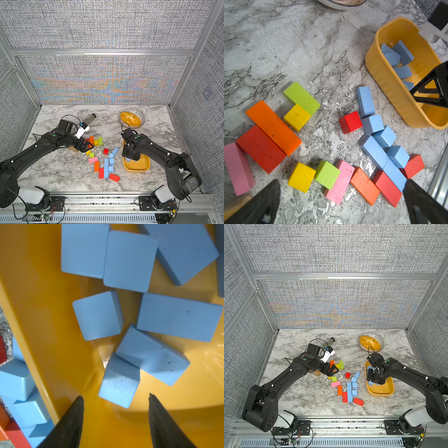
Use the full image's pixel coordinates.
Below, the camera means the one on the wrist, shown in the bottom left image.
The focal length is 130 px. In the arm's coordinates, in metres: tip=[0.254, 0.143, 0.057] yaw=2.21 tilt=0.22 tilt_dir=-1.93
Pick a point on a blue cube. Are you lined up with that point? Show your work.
Blue cube: pixel (119, 381)
Spot straight below the gripper: (119, 390)
Gap right in the image ≈ 0.000 m
Gap up in the image ≈ 0.009 m
Image right, in the arm's axes = (cos(yaw), sin(yaw)) = (cos(2.21), sin(2.21)) = (-0.597, 0.803)
Image up, in the arm's axes = (-sin(yaw), cos(yaw)) = (-0.803, -0.597)
Move = gap right · image right + gap up · image up = 0.000 · (-0.597, 0.803) + 0.009 · (-0.803, -0.597) = (-0.007, -0.005) m
Goal = tip + move = (0.254, 0.143) + (-0.007, -0.005) = (0.247, 0.138) m
Length of the move = √((-0.007)² + (-0.005)²) = 0.009 m
Lined up (within 0.02 m)? 0.009 < 0.02, so yes
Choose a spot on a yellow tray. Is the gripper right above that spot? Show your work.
Yellow tray: pixel (19, 301)
Spot straight below the gripper: (119, 390)
Gap right in the image ≈ -0.049 m
Gap up in the image ≈ 0.071 m
Image right, in the arm's axes = (cos(yaw), sin(yaw)) = (cos(2.21), sin(2.21)) = (-0.597, 0.803)
Image up, in the arm's axes = (-sin(yaw), cos(yaw)) = (-0.803, -0.597)
Move = gap right · image right + gap up · image up = -0.049 · (-0.597, 0.803) + 0.071 · (-0.803, -0.597) = (-0.028, -0.082) m
Goal = tip + move = (0.254, 0.143) + (-0.028, -0.082) = (0.226, 0.061) m
Length of the move = √((-0.028)² + (-0.082)²) = 0.087 m
Lined up (within 0.02 m)? 0.087 ≥ 0.02, so no
